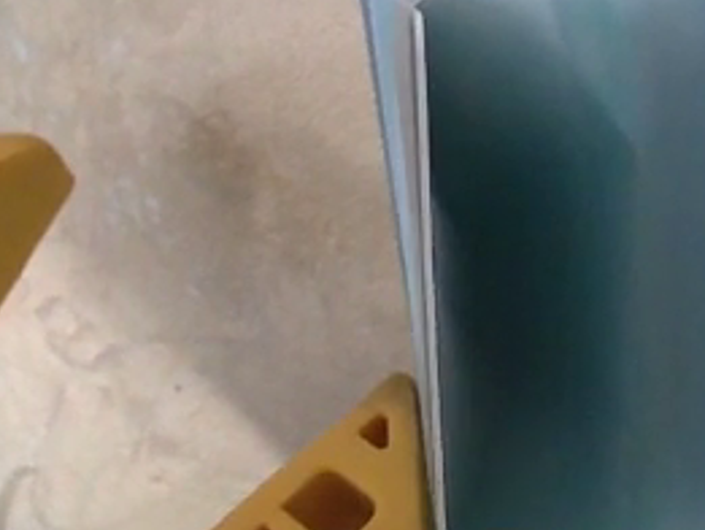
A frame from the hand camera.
camera depth of the spot at 668,144: 11.8 cm
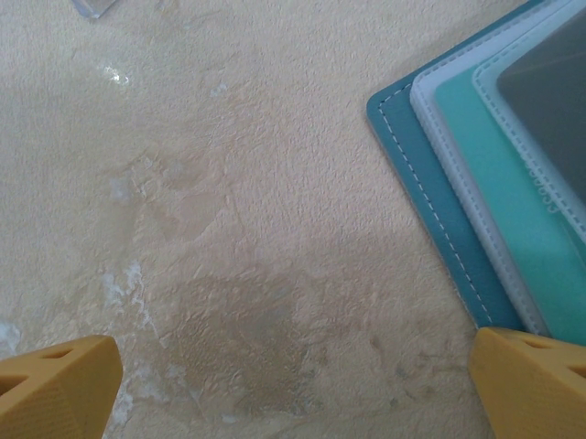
camera depth of the spot at 319,329: 10.1 cm
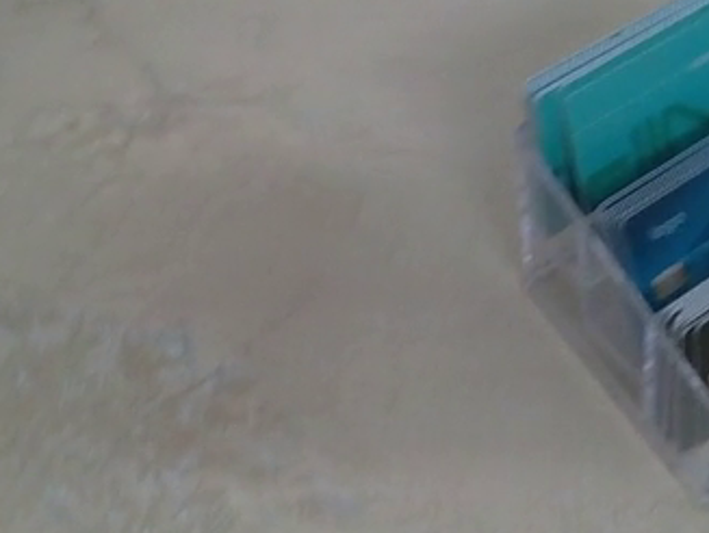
camera depth of the spot at 5,148: 32.9 cm
